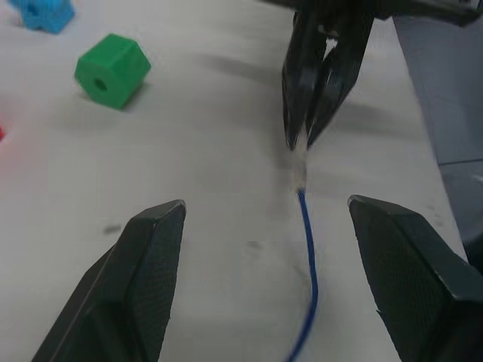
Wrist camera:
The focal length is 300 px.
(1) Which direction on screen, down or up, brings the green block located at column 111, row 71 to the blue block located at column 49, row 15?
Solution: Up
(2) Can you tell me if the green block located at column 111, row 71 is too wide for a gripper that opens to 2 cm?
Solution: Yes
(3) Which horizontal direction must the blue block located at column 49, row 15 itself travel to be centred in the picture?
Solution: Right
